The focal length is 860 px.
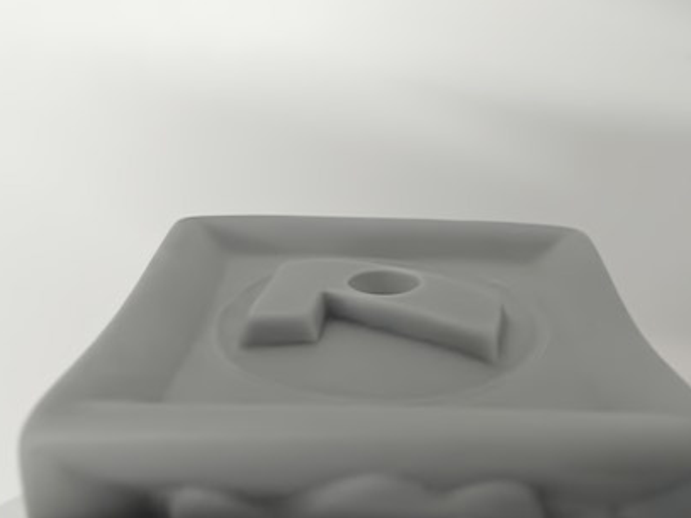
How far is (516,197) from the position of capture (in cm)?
21.6

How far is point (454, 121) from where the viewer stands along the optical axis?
0.211 meters

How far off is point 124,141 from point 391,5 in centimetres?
7.5

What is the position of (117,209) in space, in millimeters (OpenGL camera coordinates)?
(-58, 13, -224)

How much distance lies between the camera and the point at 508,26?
0.202 metres

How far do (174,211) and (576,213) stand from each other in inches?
4.05

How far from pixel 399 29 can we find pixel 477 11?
1.9 cm

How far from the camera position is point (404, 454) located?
0.231 ft

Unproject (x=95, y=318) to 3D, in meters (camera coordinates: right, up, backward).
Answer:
(-0.066, -0.016, -0.235)

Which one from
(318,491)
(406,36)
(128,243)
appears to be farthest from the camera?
(128,243)

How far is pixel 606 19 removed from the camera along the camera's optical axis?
200 mm

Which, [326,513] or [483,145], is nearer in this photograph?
[326,513]

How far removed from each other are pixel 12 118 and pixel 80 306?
0.052 metres

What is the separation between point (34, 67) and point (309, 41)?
0.067 metres

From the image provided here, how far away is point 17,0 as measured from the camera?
208 mm

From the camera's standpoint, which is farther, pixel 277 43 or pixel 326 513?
pixel 277 43

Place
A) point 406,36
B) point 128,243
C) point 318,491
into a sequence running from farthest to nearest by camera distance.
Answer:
point 128,243
point 406,36
point 318,491

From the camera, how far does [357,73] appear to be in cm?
20.8

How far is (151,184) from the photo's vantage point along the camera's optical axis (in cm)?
22.1

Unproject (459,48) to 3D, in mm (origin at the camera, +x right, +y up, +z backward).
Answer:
(27, 51, -205)

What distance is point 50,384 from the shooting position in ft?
0.795

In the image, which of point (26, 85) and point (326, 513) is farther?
point (26, 85)

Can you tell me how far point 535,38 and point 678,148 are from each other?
0.046 m
